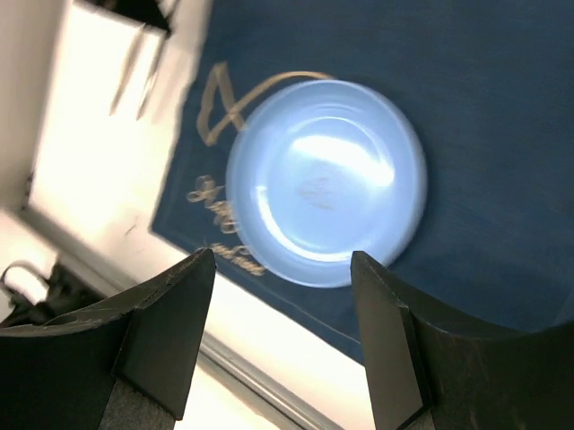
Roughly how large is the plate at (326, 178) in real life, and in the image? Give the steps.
True size ≈ 19.8 cm
Opposite edges: (326, 80), (326, 287)
Size in the image = 287 - 80 = 207 px
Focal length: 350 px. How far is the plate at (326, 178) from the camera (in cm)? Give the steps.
Distance = focal length * true size / size in the image = 350 * 19.8 / 207 = 33.5 cm
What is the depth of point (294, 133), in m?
0.372
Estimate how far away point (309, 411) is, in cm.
38.1
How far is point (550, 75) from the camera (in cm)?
27.3
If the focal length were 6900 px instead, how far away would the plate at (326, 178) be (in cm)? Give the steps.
Distance = focal length * true size / size in the image = 6900 * 19.8 / 207 = 660.0 cm
